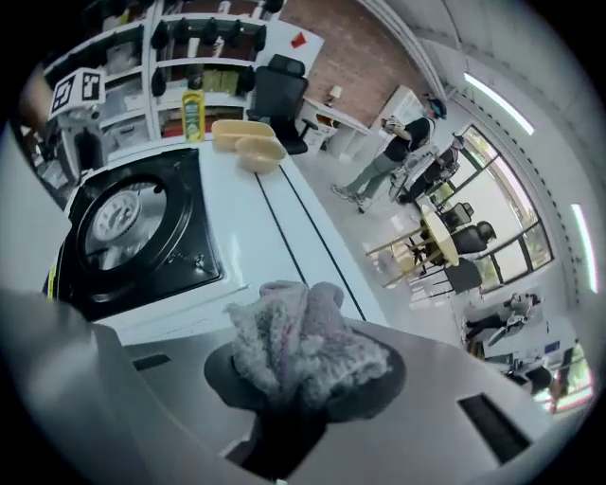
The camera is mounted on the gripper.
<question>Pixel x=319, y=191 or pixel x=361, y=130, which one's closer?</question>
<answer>pixel x=319, y=191</answer>
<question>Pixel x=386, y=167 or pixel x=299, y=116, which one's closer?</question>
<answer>pixel x=386, y=167</answer>
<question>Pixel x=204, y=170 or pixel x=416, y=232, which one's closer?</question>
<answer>pixel x=204, y=170</answer>
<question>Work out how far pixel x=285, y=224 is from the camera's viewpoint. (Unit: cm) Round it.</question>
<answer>27 cm</answer>
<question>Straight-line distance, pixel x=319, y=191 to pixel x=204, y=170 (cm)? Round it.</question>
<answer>166 cm</answer>
